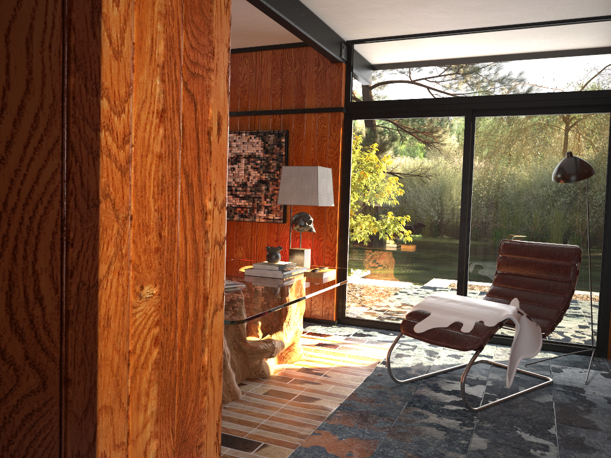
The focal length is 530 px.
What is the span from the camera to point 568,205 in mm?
4148

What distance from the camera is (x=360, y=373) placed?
3.50 metres

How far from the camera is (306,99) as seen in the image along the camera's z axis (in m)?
4.86

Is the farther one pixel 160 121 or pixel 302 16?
pixel 302 16

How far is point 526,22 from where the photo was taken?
4147 millimetres

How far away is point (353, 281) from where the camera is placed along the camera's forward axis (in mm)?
4831

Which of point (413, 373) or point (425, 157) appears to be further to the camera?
point (425, 157)

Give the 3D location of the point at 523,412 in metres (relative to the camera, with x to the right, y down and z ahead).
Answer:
(1.20, 1.01, 2.91)

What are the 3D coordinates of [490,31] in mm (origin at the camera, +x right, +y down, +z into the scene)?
(1498, -1604, 4291)

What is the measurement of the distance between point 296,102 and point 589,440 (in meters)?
3.53

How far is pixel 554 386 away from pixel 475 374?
475 mm

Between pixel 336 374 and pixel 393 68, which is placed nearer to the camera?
pixel 336 374

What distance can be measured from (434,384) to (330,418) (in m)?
0.88

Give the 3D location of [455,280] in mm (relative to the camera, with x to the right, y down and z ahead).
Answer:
(1268, 436, 4471)

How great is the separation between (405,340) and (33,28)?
408cm

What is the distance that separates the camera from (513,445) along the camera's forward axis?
2506 mm

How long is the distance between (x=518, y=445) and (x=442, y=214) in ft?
7.57

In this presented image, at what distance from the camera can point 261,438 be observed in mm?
2493

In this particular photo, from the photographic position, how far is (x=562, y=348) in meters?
4.15

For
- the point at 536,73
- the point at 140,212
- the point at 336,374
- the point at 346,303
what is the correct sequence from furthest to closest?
the point at 346,303 → the point at 536,73 → the point at 336,374 → the point at 140,212

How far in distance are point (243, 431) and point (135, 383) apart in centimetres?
189

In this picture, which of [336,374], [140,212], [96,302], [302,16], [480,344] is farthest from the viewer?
[302,16]

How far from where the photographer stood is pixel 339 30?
4.47m
